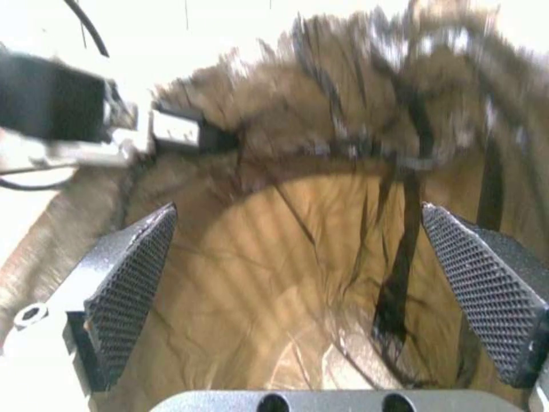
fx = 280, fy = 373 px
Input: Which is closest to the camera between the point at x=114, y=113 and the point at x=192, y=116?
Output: The point at x=114, y=113.
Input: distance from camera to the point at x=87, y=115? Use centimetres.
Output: Approximately 11.8 centimeters.
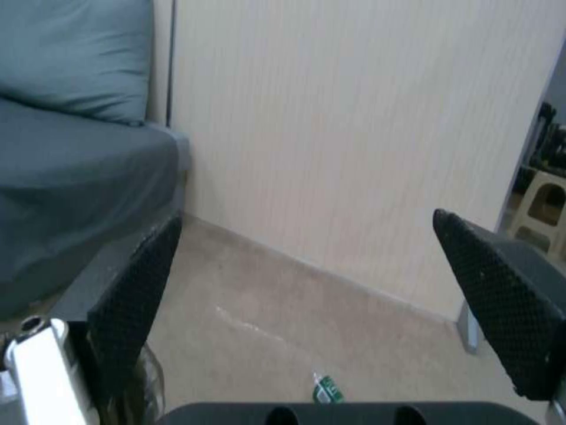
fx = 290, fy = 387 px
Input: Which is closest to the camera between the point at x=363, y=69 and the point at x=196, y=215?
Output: The point at x=363, y=69.
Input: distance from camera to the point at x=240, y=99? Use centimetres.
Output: Approximately 113.8 centimeters.
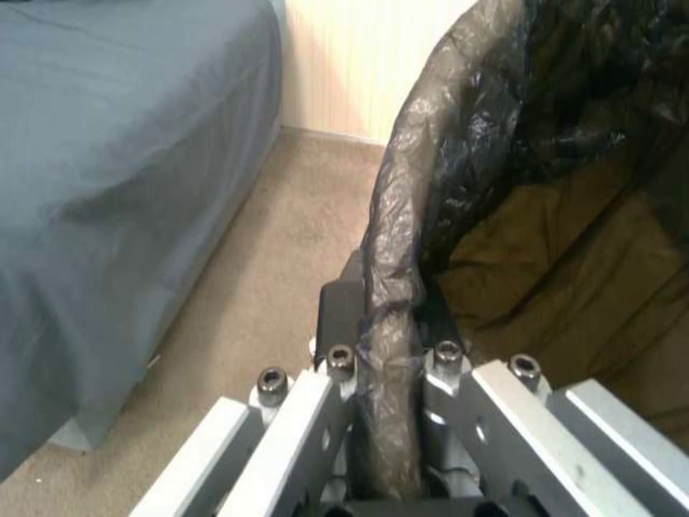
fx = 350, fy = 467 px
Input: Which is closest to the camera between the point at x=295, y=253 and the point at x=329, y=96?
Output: The point at x=295, y=253.
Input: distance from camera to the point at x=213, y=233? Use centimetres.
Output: Approximately 53.7 centimeters.
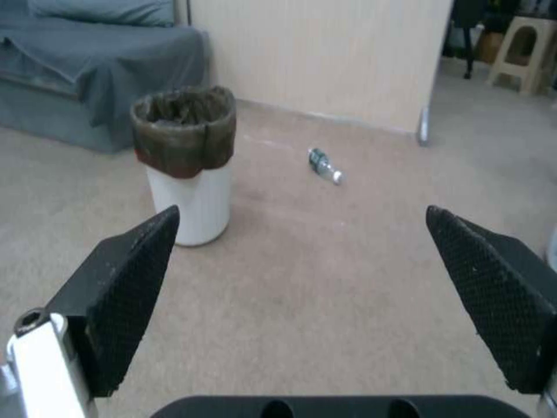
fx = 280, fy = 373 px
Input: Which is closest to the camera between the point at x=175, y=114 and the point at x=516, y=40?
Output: The point at x=175, y=114.
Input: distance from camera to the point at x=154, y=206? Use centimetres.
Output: Approximately 86.0 centimeters.
